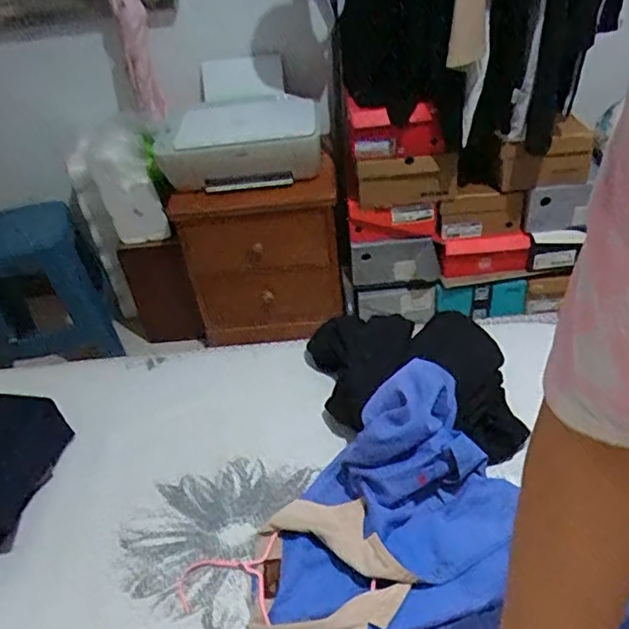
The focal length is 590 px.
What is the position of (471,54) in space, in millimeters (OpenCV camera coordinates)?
(312, -517, 1184)

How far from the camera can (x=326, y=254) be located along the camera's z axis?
1.63 metres

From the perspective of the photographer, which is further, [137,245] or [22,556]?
[137,245]

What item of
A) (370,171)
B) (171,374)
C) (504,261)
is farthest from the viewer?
(504,261)

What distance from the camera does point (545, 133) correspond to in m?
1.35

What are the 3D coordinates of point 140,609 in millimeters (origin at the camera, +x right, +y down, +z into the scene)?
(-215, 366, 737)

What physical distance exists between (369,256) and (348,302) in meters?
0.17

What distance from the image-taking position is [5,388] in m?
0.97

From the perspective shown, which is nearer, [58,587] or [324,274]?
[58,587]

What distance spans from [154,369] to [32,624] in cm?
42.5

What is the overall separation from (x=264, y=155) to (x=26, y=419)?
849 mm

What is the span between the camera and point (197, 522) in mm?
819

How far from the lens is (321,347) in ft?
3.29

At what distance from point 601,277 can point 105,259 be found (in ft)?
5.12

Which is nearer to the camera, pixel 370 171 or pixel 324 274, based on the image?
pixel 370 171

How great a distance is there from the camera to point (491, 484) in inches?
29.26

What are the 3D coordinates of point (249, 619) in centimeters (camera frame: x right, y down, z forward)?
(-7.6, 36.0, 70.2)

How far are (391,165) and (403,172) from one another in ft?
0.12

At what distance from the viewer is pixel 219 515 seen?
0.82 metres

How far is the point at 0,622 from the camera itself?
754 millimetres

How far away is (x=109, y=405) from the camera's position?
99.7 centimetres

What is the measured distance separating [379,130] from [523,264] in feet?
1.78

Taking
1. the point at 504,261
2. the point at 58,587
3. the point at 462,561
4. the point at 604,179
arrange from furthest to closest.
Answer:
the point at 504,261 → the point at 58,587 → the point at 462,561 → the point at 604,179
